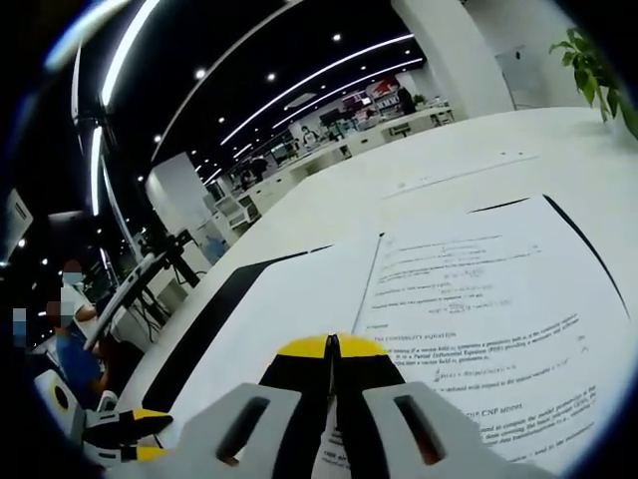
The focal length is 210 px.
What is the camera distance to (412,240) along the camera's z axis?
178 mm

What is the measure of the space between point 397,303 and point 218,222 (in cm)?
349.1

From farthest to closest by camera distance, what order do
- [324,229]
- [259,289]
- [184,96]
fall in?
[184,96] > [324,229] > [259,289]

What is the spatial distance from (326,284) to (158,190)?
4.787m

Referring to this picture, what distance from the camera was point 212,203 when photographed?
3335 mm

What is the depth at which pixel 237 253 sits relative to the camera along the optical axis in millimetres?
470

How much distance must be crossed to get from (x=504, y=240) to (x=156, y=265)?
0.534m

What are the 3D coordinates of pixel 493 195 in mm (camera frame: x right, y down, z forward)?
(187, -56, 177)

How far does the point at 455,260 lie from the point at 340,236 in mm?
168

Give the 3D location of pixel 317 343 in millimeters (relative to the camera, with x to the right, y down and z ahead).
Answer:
(-5, 48, 96)

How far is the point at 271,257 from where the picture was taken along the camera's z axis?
337 mm

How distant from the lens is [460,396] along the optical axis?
6.2 centimetres

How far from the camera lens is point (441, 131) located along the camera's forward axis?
586 millimetres

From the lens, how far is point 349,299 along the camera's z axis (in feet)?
0.526

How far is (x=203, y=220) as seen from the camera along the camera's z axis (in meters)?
3.868

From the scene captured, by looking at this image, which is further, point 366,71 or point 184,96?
point 366,71

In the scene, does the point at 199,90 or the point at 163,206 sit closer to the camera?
the point at 199,90

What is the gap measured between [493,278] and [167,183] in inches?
192.38

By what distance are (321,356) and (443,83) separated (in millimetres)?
3012

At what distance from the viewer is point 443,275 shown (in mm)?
129

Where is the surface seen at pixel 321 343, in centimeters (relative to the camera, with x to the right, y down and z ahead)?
(-0.3, 4.9, 9.6)

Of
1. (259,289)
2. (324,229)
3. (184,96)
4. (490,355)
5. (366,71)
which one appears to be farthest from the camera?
(366,71)

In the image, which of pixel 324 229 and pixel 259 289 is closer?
pixel 259 289
